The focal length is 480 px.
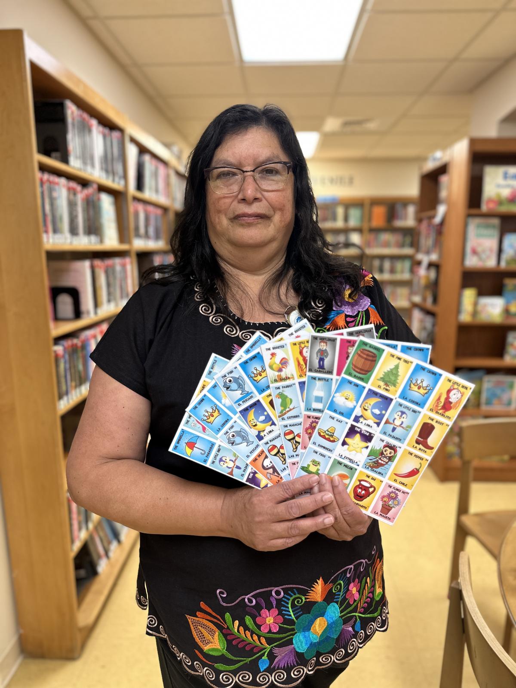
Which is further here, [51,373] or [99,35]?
[99,35]

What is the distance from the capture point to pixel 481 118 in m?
4.04

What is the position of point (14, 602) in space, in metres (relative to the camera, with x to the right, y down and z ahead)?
(-1.00, 1.05, 1.96)

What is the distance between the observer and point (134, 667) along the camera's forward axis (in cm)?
201

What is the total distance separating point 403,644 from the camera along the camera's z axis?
2.12m

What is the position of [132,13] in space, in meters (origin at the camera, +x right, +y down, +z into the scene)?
(-0.70, -1.84, 2.67)

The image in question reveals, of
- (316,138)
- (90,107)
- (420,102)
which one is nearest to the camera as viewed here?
(90,107)

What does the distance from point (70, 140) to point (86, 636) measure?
2142 mm

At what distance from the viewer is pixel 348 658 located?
3.56 feet

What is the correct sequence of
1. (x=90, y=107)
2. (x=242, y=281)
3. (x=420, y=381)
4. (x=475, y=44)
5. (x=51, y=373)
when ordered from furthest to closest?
(x=475, y=44), (x=90, y=107), (x=51, y=373), (x=242, y=281), (x=420, y=381)

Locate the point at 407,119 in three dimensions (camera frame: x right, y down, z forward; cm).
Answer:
(158, -237, 506)

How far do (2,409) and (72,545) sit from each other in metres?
0.67

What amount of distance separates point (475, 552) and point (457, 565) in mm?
575

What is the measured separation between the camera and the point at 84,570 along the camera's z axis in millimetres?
2363

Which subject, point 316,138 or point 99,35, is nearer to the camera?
point 99,35

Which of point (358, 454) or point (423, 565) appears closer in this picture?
point (358, 454)

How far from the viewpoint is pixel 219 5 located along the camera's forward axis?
2.58 meters

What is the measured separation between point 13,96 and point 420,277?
3.59 metres

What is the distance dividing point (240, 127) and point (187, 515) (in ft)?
2.74

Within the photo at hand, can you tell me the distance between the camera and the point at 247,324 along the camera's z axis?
3.44 ft

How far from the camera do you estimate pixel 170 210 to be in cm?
421

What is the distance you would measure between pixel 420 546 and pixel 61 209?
2.61 meters

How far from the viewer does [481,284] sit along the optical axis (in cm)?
374
